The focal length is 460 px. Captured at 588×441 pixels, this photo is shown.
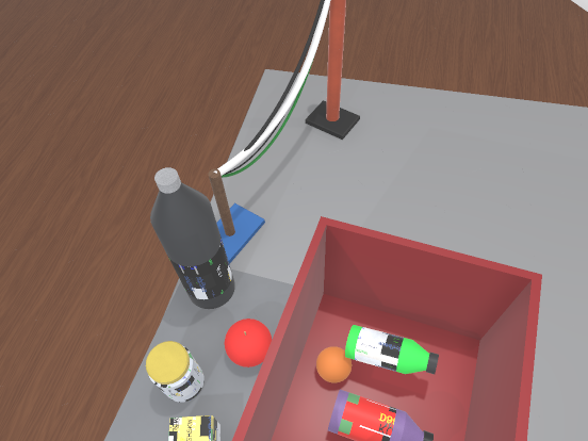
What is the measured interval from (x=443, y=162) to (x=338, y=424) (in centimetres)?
60.7

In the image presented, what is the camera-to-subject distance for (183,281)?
0.76 metres

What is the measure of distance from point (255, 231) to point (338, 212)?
0.17 metres

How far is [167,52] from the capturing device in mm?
2741

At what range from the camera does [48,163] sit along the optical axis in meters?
2.27

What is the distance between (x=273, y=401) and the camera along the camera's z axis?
612 millimetres

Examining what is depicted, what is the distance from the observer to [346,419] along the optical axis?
2.125 ft

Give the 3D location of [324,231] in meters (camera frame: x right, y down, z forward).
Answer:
(0.043, 0.017, 0.654)

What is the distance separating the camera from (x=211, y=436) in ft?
2.07

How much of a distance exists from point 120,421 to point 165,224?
0.34 m

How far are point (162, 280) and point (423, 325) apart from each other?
131.8 centimetres

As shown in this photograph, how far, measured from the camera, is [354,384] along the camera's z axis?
73.5 cm

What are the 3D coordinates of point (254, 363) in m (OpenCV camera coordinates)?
(-0.064, 0.229, 0.721)

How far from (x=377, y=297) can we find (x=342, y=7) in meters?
0.52

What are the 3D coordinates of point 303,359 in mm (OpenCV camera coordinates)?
(15, 234, 762)

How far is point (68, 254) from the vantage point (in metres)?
1.96

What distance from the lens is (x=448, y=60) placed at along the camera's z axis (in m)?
2.60

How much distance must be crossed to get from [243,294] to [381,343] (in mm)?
281

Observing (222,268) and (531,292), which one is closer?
(531,292)
